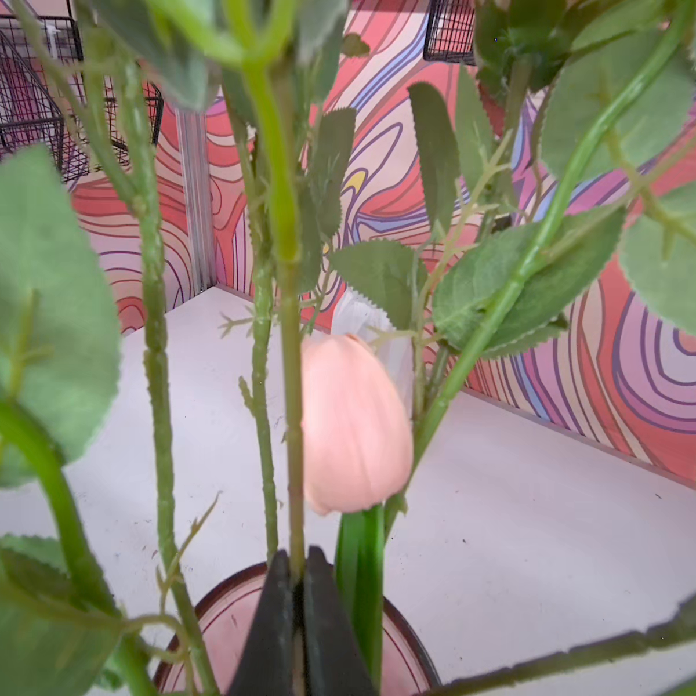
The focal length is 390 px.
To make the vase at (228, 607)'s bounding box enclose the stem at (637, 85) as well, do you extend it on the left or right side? right
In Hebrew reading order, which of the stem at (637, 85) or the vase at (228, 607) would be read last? the vase
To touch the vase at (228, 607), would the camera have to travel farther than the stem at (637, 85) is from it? yes
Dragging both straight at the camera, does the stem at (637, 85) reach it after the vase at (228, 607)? no
